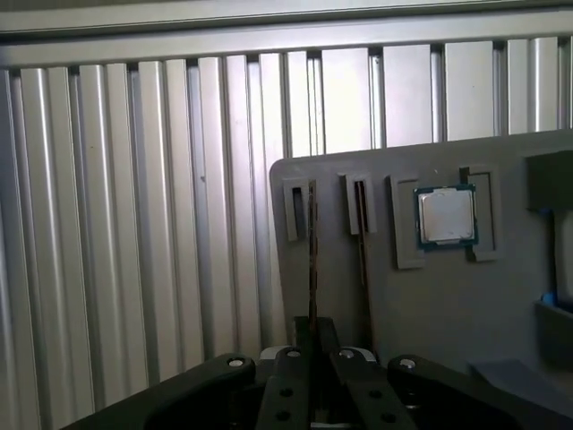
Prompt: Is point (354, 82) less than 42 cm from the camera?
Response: Yes

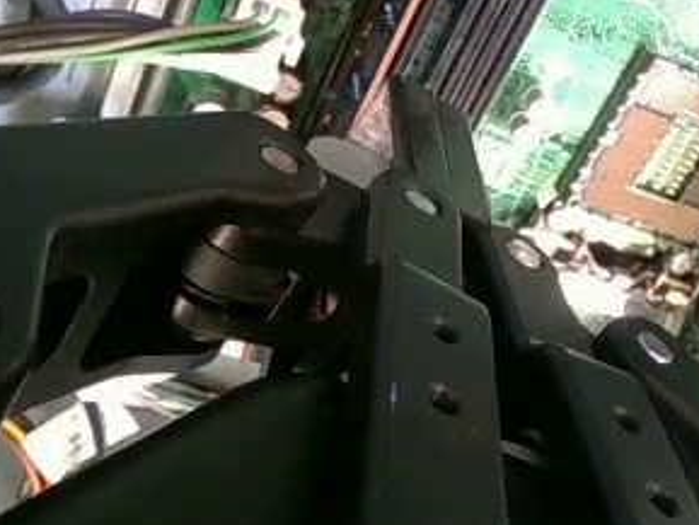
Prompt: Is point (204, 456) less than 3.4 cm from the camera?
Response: No

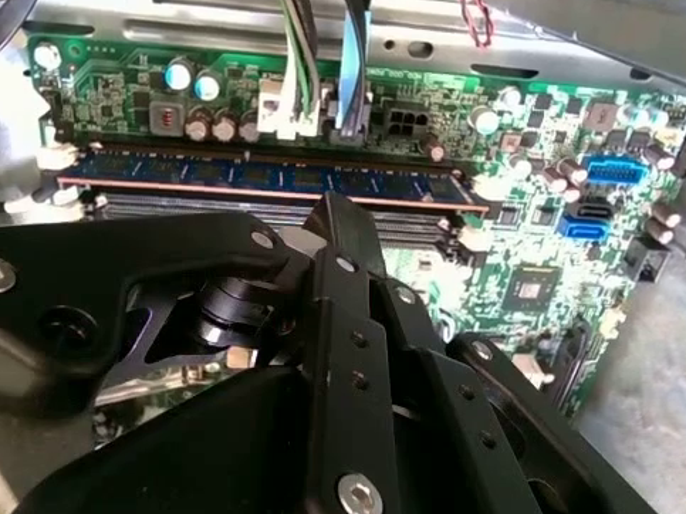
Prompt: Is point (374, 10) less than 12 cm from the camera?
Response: No

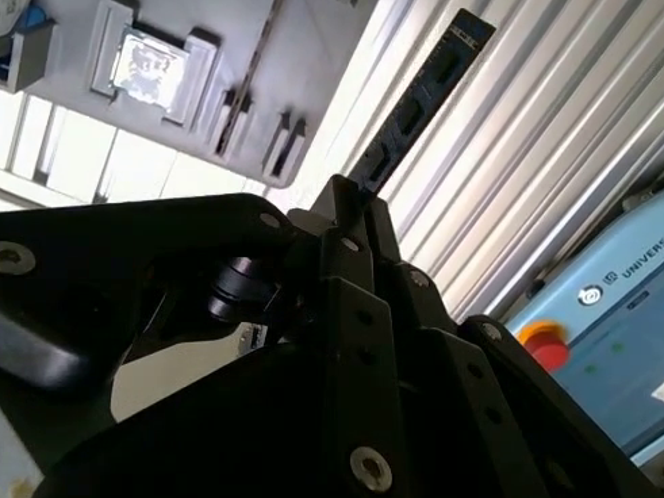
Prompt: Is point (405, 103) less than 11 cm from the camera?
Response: No

